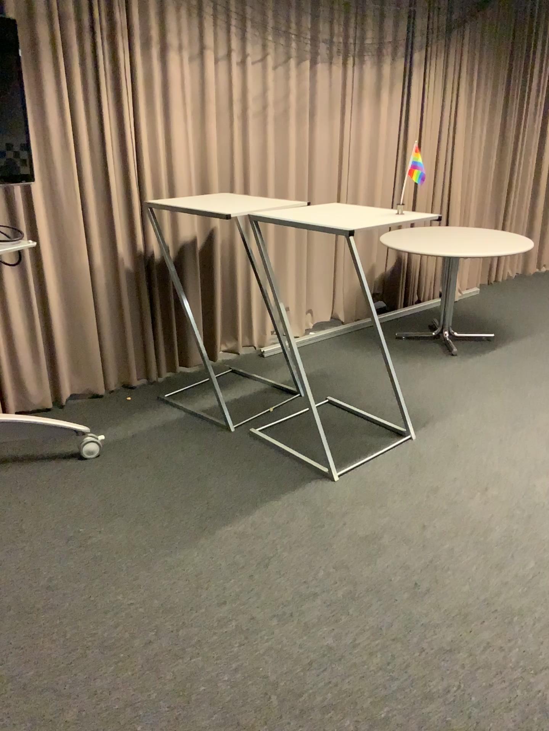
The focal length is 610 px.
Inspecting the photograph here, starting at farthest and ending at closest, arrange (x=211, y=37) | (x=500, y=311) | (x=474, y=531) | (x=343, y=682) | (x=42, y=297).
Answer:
1. (x=500, y=311)
2. (x=211, y=37)
3. (x=42, y=297)
4. (x=474, y=531)
5. (x=343, y=682)

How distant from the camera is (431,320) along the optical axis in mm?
4855

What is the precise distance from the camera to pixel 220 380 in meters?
3.72

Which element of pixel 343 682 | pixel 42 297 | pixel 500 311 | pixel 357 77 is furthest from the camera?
pixel 500 311

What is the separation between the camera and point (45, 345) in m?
3.21

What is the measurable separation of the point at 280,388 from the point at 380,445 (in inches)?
32.5

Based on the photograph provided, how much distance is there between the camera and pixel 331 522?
2396mm

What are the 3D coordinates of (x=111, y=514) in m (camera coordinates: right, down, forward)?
(-0.65, 0.63, 2.44)

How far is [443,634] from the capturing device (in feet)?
6.14

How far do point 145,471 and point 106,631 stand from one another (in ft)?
3.05

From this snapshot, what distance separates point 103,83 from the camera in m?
3.02

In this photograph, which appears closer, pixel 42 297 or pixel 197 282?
pixel 42 297

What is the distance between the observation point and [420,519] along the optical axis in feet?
7.91

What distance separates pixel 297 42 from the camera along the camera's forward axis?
374 centimetres

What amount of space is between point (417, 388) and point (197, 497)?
5.28 ft

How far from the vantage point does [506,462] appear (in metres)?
2.80

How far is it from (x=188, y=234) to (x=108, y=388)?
40.3 inches

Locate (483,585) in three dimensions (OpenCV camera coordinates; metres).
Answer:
(0.71, 0.78, 2.07)

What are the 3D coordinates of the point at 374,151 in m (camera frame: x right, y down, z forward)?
(0.72, -1.48, 4.36)

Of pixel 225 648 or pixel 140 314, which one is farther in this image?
pixel 140 314

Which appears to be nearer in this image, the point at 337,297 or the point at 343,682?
the point at 343,682

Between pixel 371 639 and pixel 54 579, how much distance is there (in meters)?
1.08

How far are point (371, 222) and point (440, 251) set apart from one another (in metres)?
1.30
